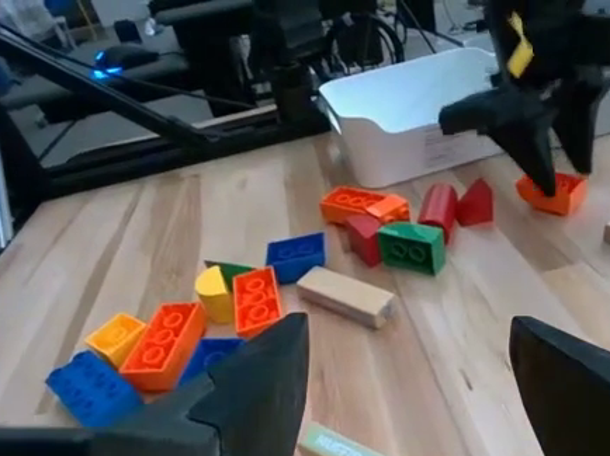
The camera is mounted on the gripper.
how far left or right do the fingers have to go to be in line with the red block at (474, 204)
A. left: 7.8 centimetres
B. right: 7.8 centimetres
B

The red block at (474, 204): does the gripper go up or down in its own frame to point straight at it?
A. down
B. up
A

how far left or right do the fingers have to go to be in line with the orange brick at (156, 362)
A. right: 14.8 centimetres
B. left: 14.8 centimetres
B

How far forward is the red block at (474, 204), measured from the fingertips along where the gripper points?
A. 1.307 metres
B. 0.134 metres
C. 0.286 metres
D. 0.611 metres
C

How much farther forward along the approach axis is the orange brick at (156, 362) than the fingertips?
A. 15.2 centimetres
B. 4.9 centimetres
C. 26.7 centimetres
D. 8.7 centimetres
A

